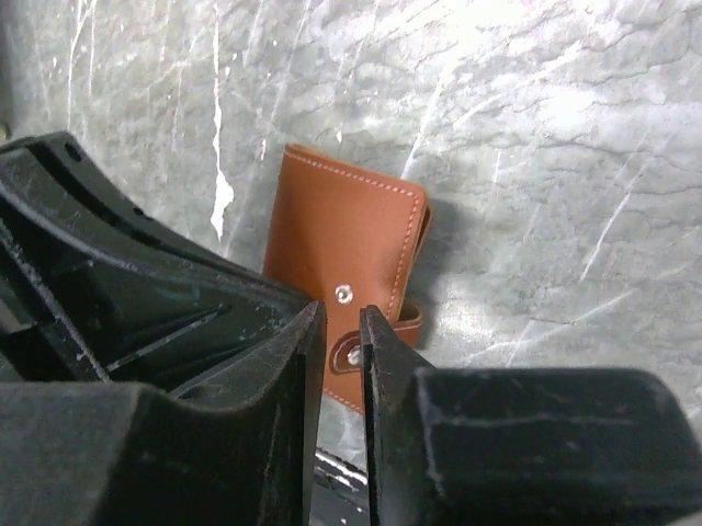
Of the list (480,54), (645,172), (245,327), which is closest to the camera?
(645,172)

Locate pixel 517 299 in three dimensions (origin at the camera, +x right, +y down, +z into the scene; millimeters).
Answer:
(58, 15, 159)

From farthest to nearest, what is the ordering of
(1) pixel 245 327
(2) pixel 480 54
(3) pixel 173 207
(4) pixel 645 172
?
(3) pixel 173 207 → (1) pixel 245 327 → (2) pixel 480 54 → (4) pixel 645 172

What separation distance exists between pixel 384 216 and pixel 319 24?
0.095m

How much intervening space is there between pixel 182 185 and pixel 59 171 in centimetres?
11.3

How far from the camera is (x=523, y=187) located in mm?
151

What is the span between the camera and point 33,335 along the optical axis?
0.141m

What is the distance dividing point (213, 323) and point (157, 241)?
0.128 feet

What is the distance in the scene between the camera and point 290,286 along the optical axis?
189 millimetres

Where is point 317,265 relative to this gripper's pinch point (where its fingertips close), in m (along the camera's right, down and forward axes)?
(-0.015, -0.014, 0.034)

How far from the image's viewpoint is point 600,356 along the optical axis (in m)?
0.146

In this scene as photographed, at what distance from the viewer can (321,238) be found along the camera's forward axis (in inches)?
7.07

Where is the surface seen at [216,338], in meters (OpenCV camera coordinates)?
(-0.057, 0.031, 0.172)

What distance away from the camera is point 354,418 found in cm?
21.5

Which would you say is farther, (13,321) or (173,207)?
(173,207)

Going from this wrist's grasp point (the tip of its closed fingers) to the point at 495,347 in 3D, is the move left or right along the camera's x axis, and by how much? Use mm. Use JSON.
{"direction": "right", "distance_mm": 56}

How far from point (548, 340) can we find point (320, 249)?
0.094 m

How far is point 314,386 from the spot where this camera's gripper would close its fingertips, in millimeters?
41

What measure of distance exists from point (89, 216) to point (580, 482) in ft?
0.519

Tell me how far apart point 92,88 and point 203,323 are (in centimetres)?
23.8

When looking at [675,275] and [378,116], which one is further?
[378,116]

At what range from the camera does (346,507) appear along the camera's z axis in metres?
0.228

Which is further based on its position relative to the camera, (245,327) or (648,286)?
(245,327)

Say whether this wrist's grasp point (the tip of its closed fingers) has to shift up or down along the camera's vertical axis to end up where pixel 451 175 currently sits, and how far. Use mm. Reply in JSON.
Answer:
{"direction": "up", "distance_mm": 49}

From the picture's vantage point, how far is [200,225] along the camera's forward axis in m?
0.259

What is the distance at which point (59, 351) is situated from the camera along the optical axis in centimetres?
14.3

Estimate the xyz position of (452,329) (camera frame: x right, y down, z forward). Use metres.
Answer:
(0.038, 0.028, 0.176)
